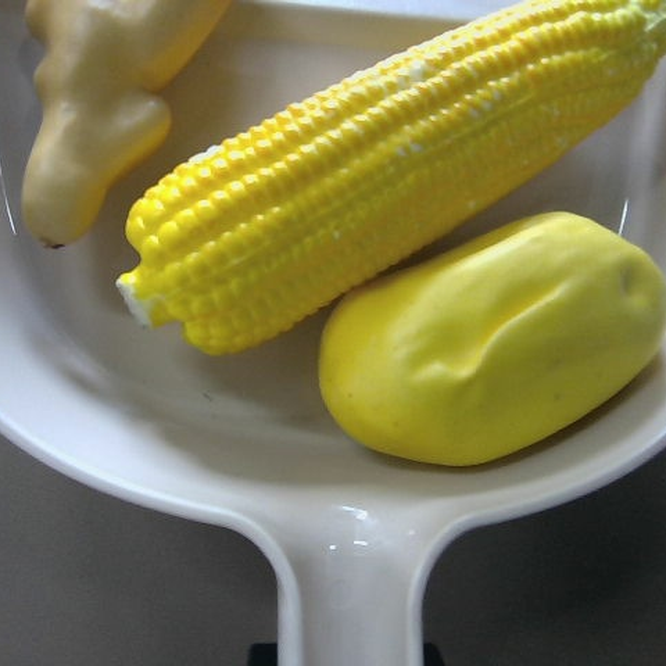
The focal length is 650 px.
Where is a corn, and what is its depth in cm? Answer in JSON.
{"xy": [280, 218], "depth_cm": 15.4}
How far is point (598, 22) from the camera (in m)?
0.17
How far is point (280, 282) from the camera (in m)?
0.16
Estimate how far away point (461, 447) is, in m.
0.15
